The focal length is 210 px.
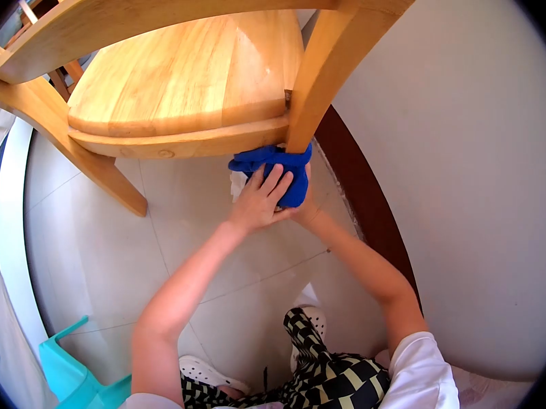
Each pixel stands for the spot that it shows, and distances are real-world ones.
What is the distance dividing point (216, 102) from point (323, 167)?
524 millimetres

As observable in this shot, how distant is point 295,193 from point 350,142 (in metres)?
0.345

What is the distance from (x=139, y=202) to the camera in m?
0.515

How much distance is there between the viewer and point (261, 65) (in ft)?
0.824

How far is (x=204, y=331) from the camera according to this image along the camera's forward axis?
1.717 ft

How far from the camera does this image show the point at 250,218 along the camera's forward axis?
1.142 ft

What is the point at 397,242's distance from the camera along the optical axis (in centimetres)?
50.4

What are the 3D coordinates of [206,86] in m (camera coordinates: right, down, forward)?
(-0.084, -0.151, 0.229)

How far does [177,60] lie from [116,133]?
14.1cm

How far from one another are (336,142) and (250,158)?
41.0 cm

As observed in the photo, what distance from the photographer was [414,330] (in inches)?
8.79

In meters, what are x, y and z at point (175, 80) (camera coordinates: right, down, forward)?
(-0.129, -0.168, 0.226)

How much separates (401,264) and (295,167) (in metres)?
0.454

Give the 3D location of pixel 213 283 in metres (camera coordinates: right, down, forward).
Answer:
(-0.205, 0.275, 0.678)

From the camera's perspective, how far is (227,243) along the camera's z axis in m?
0.333

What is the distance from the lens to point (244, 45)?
0.260 metres

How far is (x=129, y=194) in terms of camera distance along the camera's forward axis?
45.0cm

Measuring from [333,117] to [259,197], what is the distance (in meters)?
0.402
